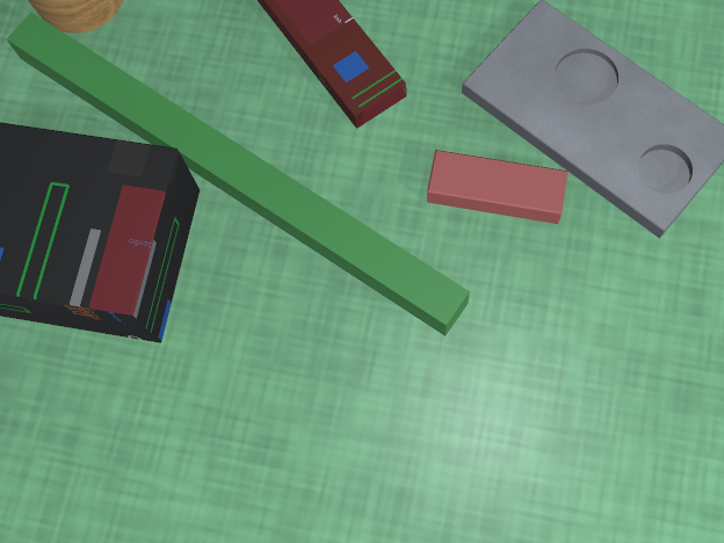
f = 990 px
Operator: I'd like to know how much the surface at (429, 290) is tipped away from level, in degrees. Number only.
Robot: 0
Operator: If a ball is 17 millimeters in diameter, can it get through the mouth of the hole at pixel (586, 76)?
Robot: Yes
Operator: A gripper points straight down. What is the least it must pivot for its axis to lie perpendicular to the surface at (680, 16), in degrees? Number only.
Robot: 0
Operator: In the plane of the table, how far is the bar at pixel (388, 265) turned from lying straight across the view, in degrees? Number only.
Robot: 35
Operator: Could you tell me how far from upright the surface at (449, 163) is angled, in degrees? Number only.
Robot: 90
